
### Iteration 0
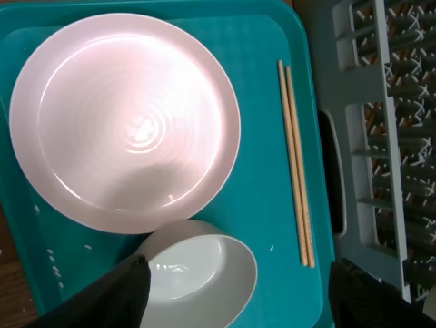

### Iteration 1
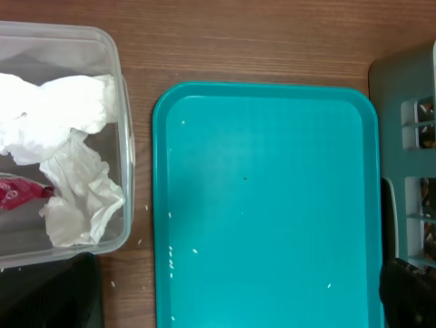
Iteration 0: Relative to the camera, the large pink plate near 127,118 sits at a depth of 274 millimeters.
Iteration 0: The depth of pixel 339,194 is 333 millimeters.
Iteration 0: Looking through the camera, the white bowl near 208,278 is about 310 millimeters away.
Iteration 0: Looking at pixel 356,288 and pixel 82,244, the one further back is pixel 82,244.
